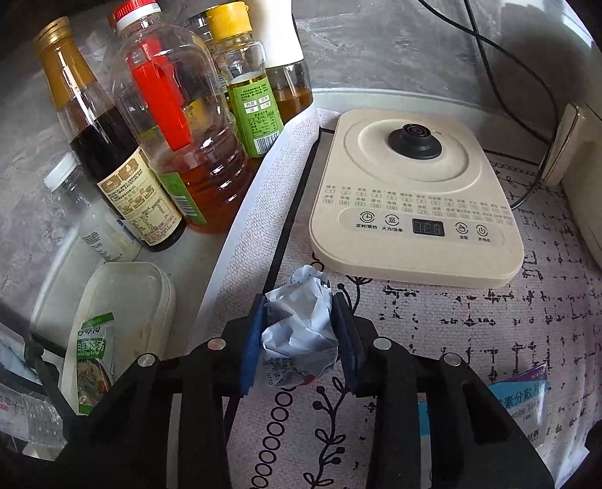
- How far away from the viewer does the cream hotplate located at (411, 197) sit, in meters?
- That's 0.167 m.
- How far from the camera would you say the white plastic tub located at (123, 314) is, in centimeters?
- About 16.0 cm from the camera.
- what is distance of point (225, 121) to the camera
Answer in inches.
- Approximately 6.3 in.
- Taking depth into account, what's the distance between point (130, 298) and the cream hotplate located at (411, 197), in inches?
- 9.8 in or so.
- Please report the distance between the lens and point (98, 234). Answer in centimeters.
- I'd estimate 16.9 cm.
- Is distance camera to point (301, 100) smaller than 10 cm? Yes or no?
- no
